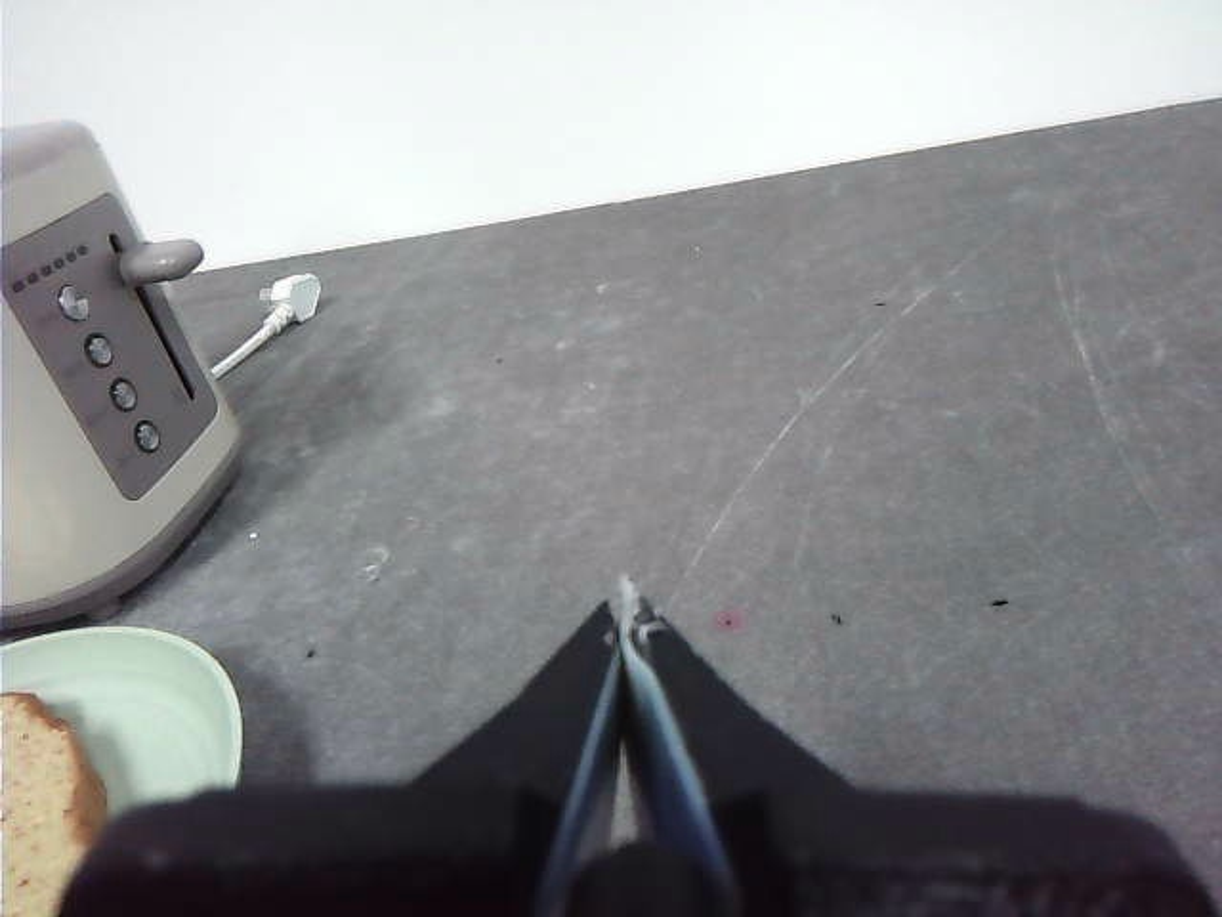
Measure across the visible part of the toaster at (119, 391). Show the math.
Physical size ≈ 17.9 cm
Edge pixels: (119, 188), (119, 597)
Size in the image = 597 − 188 = 409 px
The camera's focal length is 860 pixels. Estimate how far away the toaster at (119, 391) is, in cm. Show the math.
Distance = focal length × physical size / size in the image = 860 × 17.9 / 409 = 37.6 cm
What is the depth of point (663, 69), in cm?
70.8
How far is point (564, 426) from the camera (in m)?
0.45
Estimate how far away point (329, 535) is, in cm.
40.0
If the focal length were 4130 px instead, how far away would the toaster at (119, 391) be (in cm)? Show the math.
Distance = focal length × physical size / size in the image = 4130 × 17.9 / 409 = 180.8 cm
